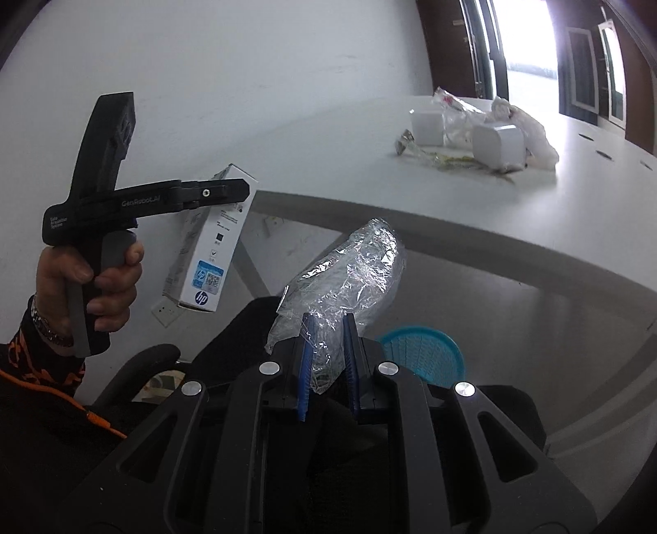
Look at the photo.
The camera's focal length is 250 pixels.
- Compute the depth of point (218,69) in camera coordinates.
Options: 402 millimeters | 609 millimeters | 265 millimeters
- 609 millimeters
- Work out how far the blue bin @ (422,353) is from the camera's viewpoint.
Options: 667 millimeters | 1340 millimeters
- 667 millimeters
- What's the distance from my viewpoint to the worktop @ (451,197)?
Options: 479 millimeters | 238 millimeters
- 238 millimeters
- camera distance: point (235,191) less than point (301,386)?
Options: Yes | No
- No
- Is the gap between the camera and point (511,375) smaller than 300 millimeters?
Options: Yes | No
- No
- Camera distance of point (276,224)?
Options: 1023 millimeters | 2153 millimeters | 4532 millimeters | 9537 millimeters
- 1023 millimeters
